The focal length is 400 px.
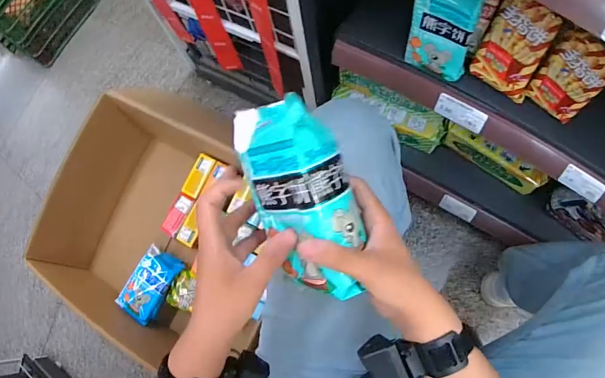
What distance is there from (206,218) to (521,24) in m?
0.455

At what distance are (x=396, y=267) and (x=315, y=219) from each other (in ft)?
0.257

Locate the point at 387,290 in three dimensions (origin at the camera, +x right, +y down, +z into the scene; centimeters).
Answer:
(6.6, 8.1, 30.3)

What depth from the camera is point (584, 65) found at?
40.8 centimetres

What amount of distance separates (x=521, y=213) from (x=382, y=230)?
22.60 inches

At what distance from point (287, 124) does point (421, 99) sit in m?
0.363

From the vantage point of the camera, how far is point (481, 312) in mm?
849

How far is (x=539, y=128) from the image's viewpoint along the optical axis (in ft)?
1.737

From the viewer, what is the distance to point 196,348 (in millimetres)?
309

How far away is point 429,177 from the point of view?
2.731 feet

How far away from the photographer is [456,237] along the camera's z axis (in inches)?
34.72

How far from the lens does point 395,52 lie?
1.859 feet

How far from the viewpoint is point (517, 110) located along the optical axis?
0.536 m

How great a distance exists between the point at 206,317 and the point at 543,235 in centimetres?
71.8

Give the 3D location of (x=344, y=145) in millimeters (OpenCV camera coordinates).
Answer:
(46, -48, 435)

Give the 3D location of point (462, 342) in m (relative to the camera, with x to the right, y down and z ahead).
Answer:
(0.132, 0.129, 0.295)

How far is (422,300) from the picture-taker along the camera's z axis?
303 mm
